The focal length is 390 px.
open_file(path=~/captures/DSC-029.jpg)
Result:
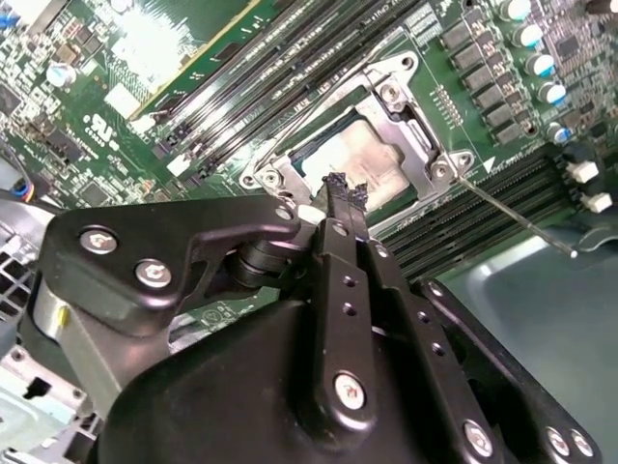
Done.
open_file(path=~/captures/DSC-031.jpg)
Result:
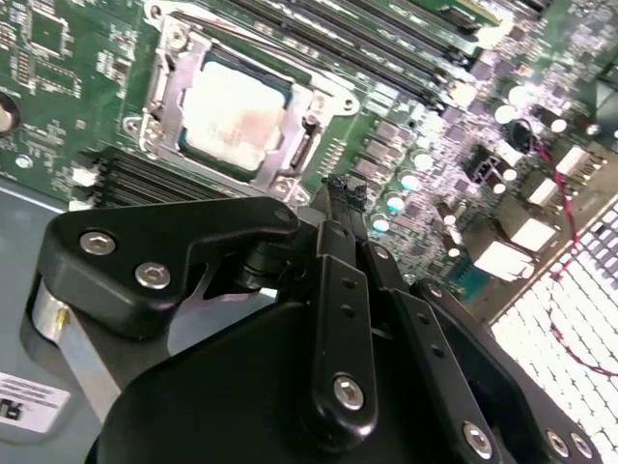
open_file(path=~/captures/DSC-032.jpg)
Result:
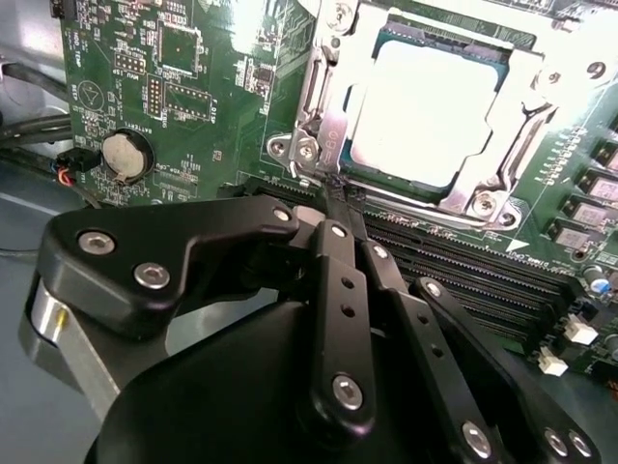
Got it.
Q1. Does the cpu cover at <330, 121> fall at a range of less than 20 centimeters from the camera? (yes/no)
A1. Yes.

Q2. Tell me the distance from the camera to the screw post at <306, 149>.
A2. Roughly 14.6 centimeters.

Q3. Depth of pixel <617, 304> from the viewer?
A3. Roughly 15.4 centimeters.

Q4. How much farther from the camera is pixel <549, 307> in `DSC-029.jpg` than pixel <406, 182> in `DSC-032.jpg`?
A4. 3.4 centimeters.

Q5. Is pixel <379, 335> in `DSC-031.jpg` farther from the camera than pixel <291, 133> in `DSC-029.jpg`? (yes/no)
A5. No.

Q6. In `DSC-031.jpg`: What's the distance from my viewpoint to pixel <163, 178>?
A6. Roughly 20.6 centimeters.

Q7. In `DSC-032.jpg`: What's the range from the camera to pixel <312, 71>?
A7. Roughly 13.2 centimeters.

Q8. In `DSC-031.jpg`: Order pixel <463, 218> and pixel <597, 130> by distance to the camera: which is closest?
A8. Pixel <597, 130>.

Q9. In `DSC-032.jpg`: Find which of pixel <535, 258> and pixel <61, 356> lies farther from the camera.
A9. Pixel <535, 258>.

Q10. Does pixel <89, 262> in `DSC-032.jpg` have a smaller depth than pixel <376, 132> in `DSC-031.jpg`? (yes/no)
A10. Yes.

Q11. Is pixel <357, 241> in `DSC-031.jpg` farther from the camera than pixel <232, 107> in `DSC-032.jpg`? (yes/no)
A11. No.

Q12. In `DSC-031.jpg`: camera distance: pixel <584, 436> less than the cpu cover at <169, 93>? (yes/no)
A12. Yes.

